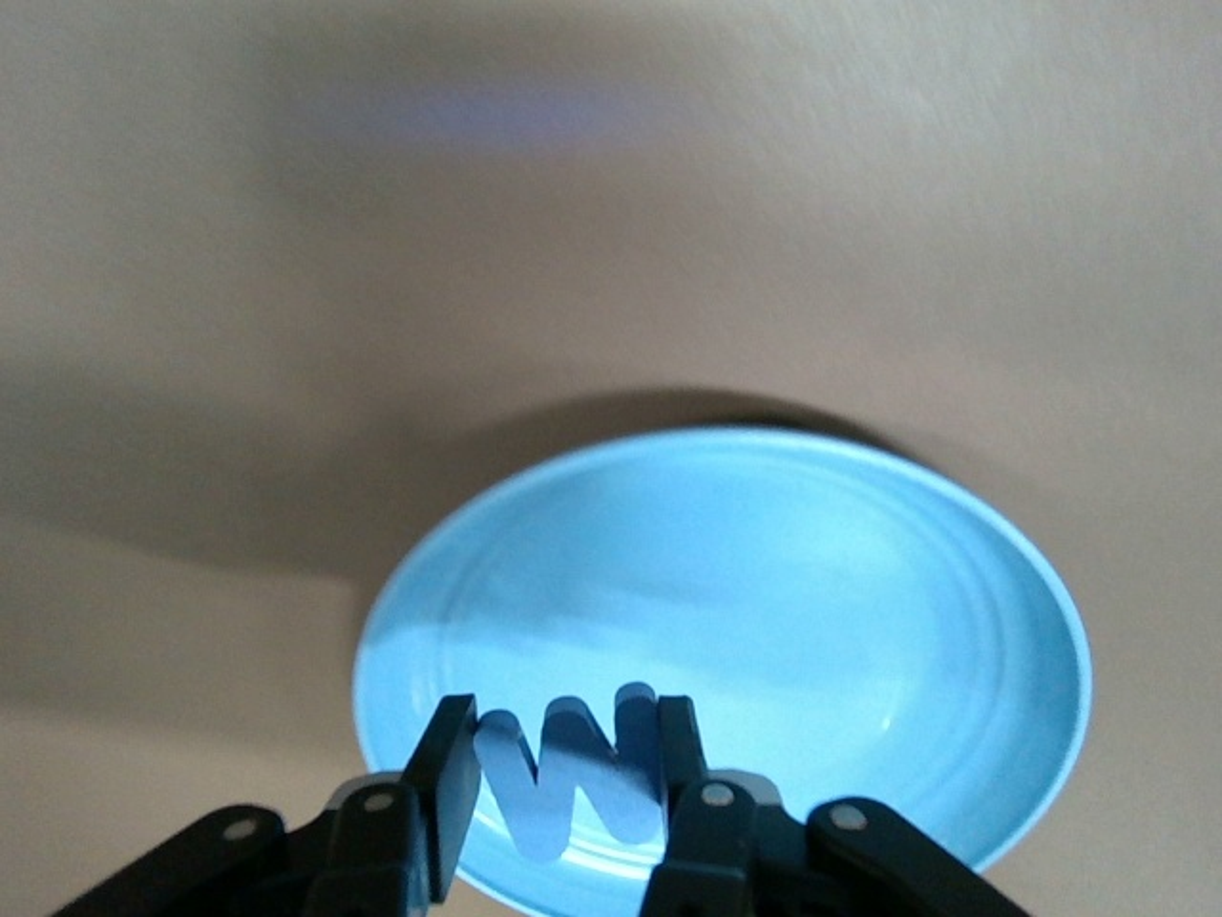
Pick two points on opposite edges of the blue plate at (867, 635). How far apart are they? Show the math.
True size ≈ 17.4 cm
Edges: (398, 570), (1088, 683)
Size in the image = √((1088 − 398)² + (683 − 570)²) = 699 px
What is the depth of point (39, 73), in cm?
14.9
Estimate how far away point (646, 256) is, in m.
0.162
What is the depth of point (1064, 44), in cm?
14.1
